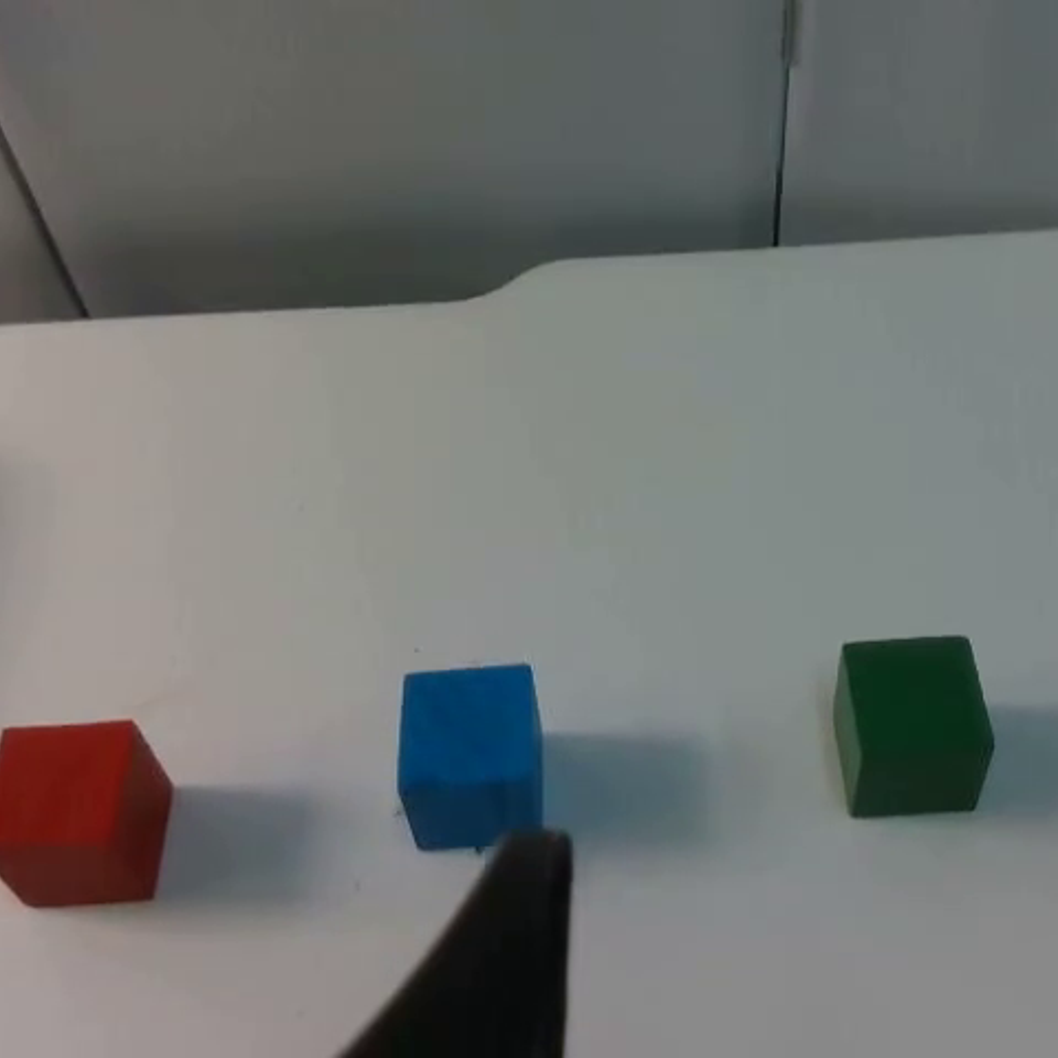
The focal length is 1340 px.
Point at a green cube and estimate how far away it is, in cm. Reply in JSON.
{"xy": [911, 726], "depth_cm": 48.6}
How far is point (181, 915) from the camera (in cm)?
50.8
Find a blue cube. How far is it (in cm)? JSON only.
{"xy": [470, 754], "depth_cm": 48.6}
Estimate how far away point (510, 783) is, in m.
0.482
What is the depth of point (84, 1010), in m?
0.488
